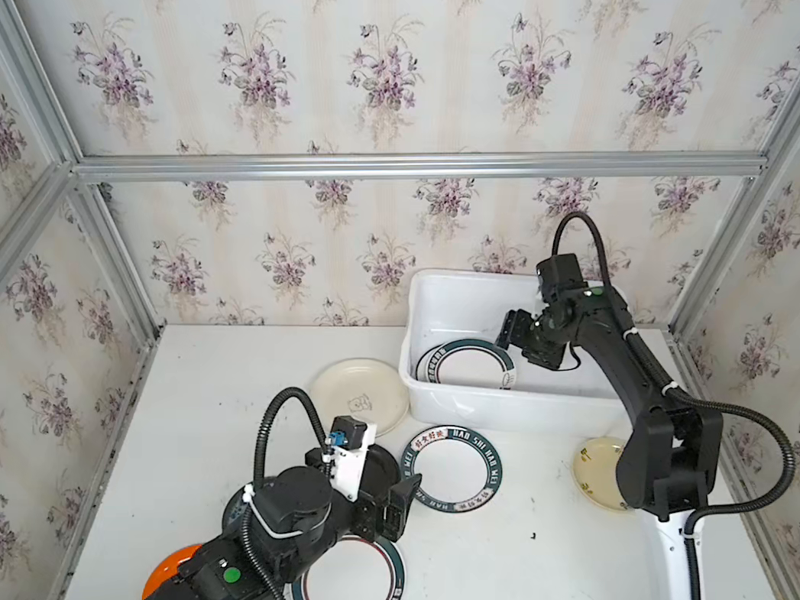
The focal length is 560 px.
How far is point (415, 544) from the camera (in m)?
0.918
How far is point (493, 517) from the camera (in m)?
0.949
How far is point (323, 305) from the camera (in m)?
1.240
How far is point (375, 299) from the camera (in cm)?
124.0
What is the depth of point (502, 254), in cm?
117.2
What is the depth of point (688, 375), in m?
1.202
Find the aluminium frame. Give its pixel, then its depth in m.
(758, 165), 0.988 m
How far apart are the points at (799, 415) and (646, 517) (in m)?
0.486
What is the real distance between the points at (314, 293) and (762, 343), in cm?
89.0
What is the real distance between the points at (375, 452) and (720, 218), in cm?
81.3
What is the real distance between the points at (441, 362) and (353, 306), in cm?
24.3
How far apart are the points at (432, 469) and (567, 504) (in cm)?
24.4
